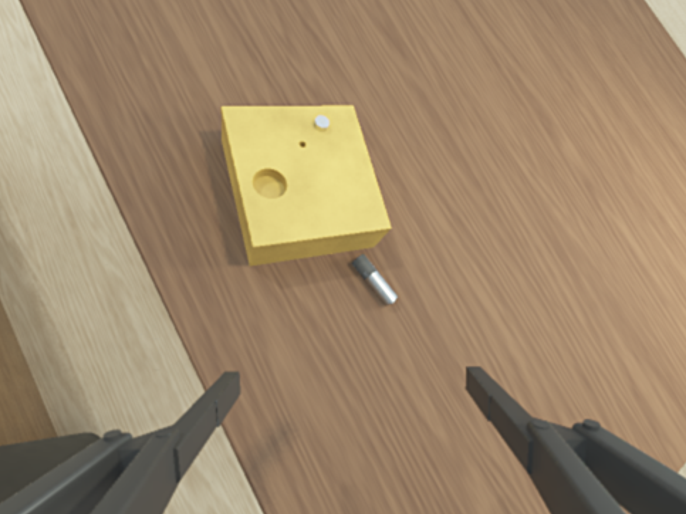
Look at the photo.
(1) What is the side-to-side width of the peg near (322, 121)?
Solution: 1.2 centimeters
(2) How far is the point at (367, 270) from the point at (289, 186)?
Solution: 9.7 centimeters
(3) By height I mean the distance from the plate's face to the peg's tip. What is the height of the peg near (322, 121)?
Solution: 0.6 centimeters
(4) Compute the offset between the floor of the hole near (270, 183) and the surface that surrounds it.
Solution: 1.1 centimeters
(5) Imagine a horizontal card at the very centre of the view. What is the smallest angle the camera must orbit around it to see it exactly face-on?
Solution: 27 degrees
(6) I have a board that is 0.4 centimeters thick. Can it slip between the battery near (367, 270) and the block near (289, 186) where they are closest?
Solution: yes
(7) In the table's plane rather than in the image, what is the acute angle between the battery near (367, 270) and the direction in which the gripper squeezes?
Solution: 50 degrees
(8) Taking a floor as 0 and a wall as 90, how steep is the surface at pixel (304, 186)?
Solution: 0 degrees
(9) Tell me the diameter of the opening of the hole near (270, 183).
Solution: 2.7 centimeters
